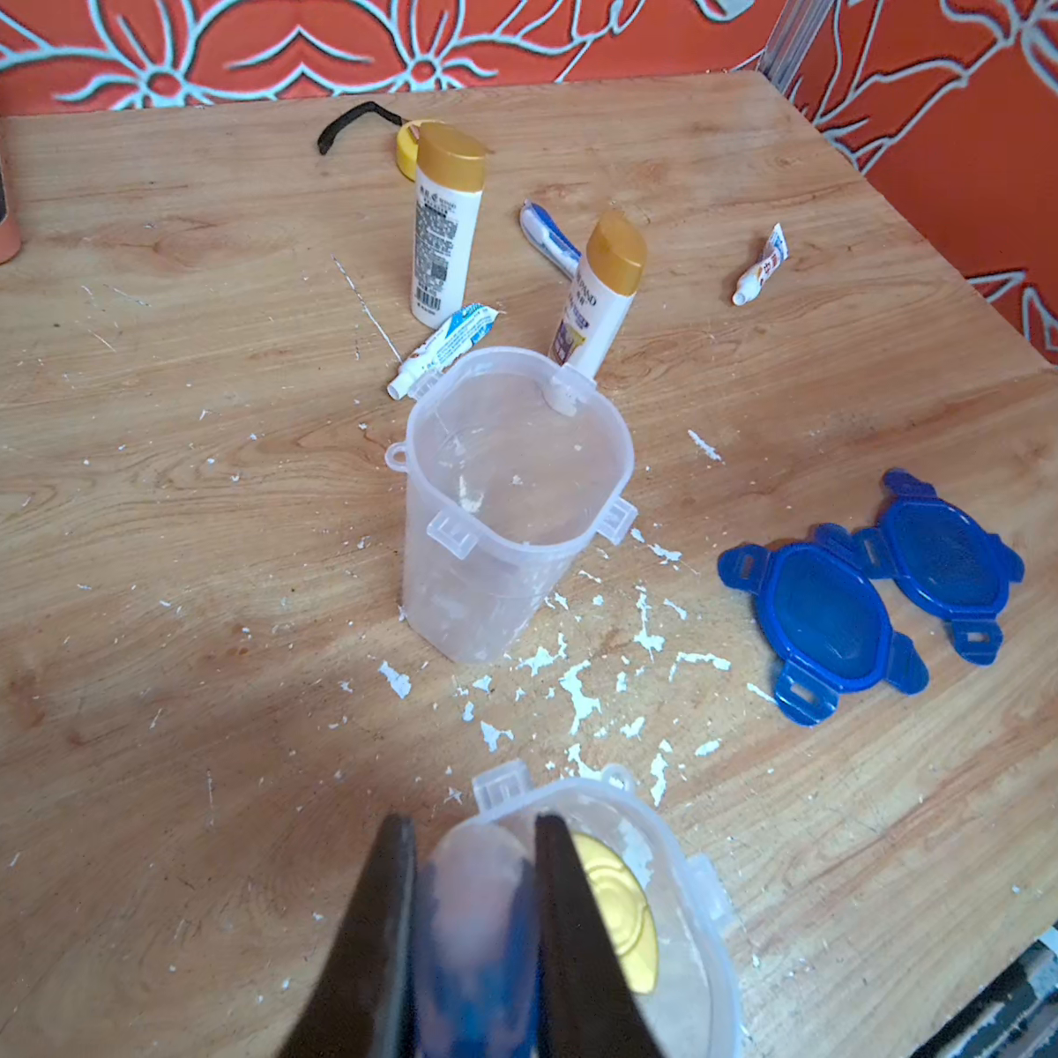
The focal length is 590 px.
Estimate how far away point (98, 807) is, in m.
0.253
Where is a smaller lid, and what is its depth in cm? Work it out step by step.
Pixel: (450, 152)
Edges: (417, 153), (485, 160)
Size in the image = √((485 - 417)² + (160 - 153)²) = 68 px
Real size ≈ 3.8 cm
Depth = focal length · real size / size in the image = 590 · 3.8 / 68 = 33.0 cm
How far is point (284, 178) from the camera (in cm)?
46.5
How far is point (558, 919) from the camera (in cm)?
6.6
